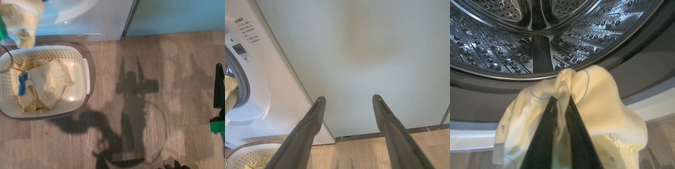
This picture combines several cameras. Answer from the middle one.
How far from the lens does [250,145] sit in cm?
49.1

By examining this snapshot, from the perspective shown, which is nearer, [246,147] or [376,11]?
[376,11]

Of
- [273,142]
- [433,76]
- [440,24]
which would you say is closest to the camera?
[440,24]

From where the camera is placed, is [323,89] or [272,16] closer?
[272,16]

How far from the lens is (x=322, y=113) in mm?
95

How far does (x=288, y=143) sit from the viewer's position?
0.066 meters

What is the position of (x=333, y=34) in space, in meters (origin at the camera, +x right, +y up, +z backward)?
(-0.008, 0.097, -0.223)

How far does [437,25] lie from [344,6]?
0.593ft

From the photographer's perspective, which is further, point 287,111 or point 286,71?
point 287,111

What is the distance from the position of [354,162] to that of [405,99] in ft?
1.096

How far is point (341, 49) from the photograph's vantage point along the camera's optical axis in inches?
9.46

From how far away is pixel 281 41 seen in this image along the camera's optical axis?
0.789 feet

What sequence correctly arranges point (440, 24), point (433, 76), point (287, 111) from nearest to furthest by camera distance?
1. point (440, 24)
2. point (433, 76)
3. point (287, 111)

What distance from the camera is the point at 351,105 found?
34.5 cm

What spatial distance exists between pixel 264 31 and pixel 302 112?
0.805ft

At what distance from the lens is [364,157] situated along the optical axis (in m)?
0.456

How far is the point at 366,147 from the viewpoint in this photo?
19.10 inches

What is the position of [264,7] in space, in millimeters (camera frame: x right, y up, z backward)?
(-128, 134, -205)

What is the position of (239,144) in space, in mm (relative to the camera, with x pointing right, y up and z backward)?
(-490, -300, -591)

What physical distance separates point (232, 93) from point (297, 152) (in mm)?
434

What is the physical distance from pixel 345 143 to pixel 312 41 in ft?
1.546

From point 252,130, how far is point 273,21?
46.4cm

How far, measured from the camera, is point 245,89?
36.1cm
